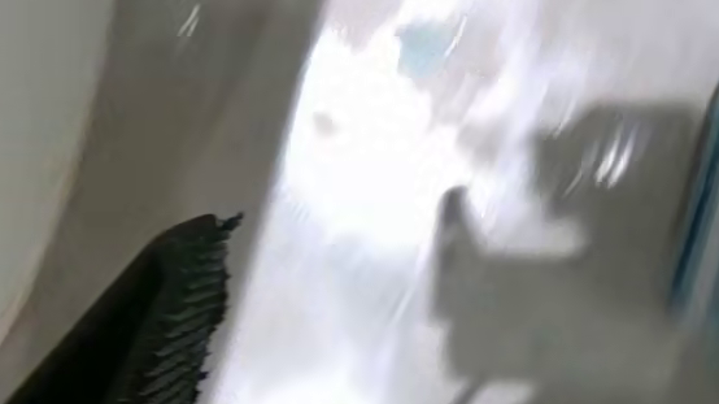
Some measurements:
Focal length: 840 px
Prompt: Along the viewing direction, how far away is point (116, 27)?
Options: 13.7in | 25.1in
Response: 13.7in

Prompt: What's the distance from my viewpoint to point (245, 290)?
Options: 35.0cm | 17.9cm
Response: 35.0cm

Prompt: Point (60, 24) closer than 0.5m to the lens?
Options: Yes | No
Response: Yes

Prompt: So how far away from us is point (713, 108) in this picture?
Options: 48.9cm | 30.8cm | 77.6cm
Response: 30.8cm

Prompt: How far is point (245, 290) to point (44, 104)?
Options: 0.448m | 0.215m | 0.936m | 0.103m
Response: 0.103m

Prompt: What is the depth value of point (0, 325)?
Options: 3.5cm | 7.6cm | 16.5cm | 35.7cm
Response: 35.7cm

